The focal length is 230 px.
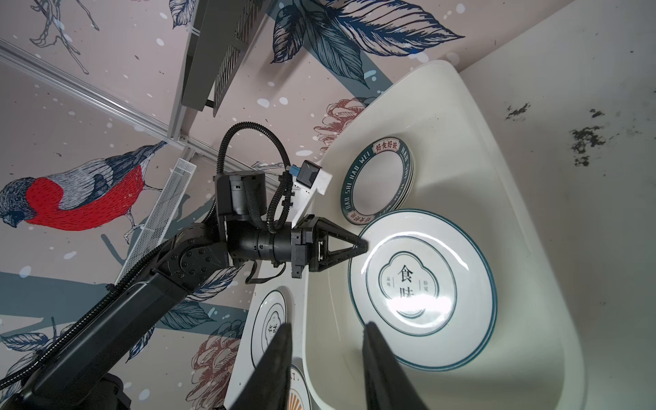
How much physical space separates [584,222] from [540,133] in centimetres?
11.8

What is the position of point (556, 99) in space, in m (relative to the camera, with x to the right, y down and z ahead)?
(0.294, -0.123, 0.294)

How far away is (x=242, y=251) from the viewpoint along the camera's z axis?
334mm

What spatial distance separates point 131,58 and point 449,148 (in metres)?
0.764

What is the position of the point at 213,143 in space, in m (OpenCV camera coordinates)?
(-0.410, -0.196, 0.829)

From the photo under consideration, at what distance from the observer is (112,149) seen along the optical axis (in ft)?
2.287

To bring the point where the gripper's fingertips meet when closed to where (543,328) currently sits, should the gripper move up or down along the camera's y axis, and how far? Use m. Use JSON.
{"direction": "down", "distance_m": 0.061}

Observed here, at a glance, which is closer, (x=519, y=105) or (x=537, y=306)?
(x=537, y=306)

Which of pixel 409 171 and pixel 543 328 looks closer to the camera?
pixel 543 328

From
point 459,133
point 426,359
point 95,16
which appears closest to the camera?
point 426,359

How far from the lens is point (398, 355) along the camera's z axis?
11.62 inches

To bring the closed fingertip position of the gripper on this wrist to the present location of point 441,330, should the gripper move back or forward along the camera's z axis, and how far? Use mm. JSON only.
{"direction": "forward", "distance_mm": 170}

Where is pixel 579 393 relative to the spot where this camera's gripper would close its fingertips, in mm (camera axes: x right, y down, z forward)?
(160, 63, 51)

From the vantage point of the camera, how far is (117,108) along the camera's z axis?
70.2 centimetres

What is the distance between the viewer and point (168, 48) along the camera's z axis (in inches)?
21.05

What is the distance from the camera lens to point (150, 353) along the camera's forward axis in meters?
0.653

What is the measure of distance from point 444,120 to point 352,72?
0.717ft

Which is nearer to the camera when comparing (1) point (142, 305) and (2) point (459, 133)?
(1) point (142, 305)

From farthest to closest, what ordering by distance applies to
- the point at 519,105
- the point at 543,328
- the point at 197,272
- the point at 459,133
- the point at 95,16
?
the point at 95,16 → the point at 459,133 → the point at 519,105 → the point at 197,272 → the point at 543,328

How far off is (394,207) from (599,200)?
0.227 m

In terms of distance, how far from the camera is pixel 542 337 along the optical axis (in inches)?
8.41

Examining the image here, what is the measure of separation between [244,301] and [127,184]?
51.3 centimetres

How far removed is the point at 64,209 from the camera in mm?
612

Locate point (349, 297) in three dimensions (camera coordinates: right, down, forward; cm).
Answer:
(4.3, 17.1, 44.1)

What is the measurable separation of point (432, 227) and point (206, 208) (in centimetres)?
78.3

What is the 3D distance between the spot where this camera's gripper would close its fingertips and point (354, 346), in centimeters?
34.5

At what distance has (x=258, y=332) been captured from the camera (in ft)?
2.155
